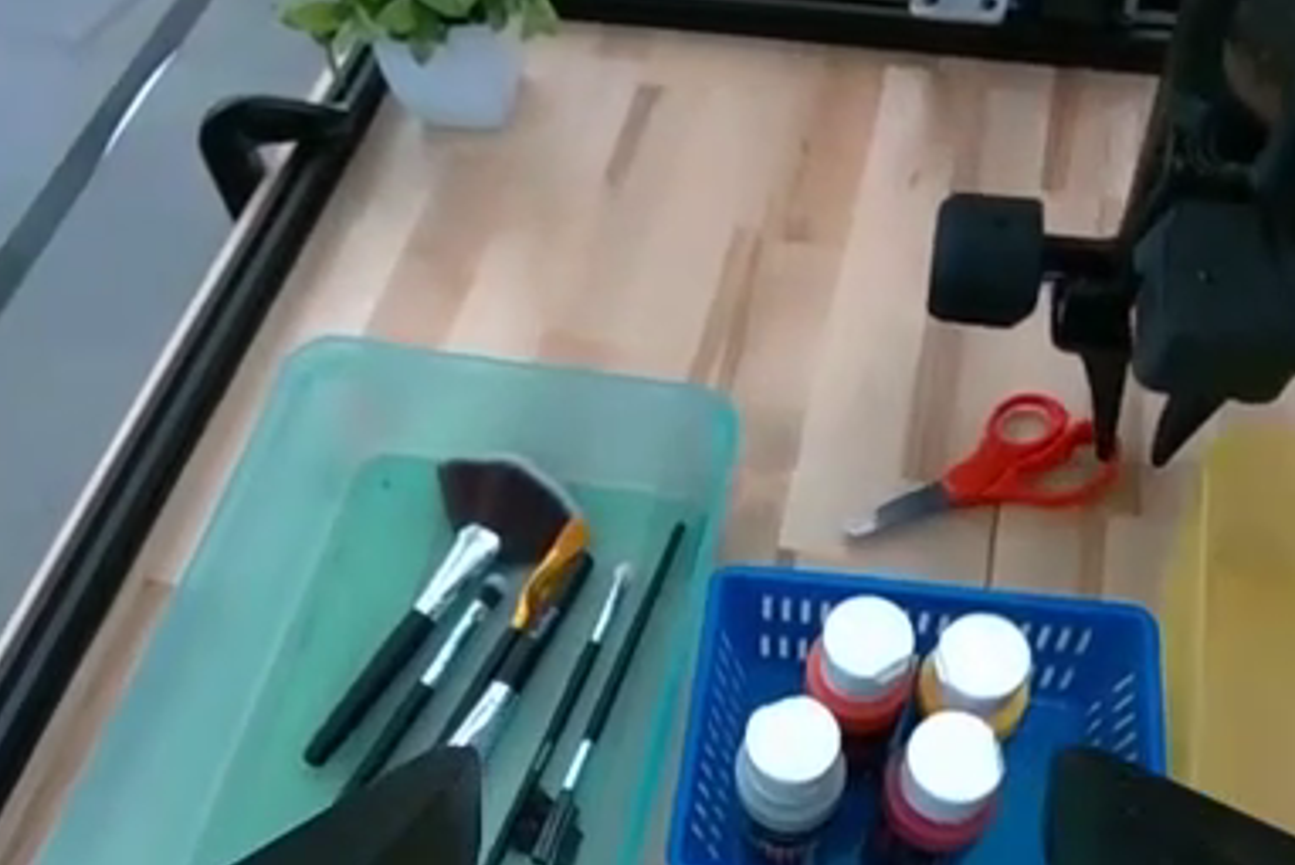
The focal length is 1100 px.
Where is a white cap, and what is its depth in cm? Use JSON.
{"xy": [954, 754], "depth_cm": 30.8}
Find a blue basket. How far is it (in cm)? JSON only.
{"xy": [1100, 649], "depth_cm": 38.8}
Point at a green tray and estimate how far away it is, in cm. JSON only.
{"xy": [323, 547], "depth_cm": 47.6}
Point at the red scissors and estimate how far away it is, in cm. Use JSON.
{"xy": [1032, 446], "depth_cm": 46.6}
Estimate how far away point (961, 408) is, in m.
0.489
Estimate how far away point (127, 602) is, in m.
0.466
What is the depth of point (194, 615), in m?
0.410
